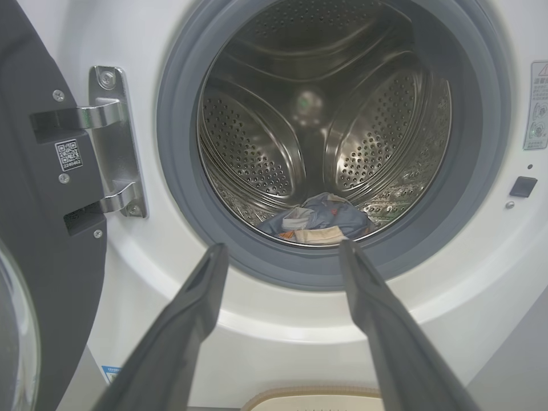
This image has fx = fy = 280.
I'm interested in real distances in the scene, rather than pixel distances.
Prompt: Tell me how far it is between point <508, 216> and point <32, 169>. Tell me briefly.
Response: Straight-line distance, point <508, 216> to point <32, 169>: 424mm.

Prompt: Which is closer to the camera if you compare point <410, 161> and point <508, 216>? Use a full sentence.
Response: Between point <410, 161> and point <508, 216>, the lens is nearest to point <508, 216>.

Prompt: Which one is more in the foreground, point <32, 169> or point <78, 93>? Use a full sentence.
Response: Between point <32, 169> and point <78, 93>, the one closer to the camera is point <32, 169>.

